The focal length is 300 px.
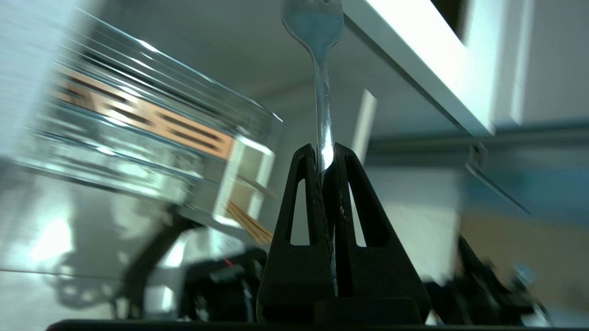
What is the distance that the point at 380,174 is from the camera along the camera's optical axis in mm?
893

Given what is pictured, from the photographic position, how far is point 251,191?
59.2 centimetres

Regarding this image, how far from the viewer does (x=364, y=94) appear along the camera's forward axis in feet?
1.653

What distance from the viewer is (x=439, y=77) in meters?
0.473

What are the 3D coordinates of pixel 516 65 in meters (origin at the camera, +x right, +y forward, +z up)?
(0.469, 0.615, 0.219)

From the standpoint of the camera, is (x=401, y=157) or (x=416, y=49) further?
(x=401, y=157)

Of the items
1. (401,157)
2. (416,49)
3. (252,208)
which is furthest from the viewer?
(401,157)

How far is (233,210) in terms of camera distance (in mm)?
574

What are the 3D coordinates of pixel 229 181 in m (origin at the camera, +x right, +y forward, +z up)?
(-0.119, 0.560, -0.021)

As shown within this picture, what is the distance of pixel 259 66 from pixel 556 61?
573 mm

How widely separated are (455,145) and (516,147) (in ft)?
0.415

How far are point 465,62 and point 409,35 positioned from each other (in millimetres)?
183

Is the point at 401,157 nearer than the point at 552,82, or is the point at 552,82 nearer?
the point at 552,82

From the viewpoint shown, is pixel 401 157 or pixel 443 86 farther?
pixel 401 157

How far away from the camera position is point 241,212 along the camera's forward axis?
1.903 feet

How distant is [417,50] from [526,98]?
0.324 metres

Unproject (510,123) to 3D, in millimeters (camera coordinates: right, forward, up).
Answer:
(446, 604, 96)

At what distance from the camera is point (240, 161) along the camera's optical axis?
56.2 cm

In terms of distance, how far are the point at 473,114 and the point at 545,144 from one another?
18.6 centimetres

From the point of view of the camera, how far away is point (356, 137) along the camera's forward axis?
1.575ft

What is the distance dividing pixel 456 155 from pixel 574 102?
23.6 cm

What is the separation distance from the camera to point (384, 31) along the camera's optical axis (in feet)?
1.314

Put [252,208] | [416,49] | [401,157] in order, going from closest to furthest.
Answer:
[416,49]
[252,208]
[401,157]
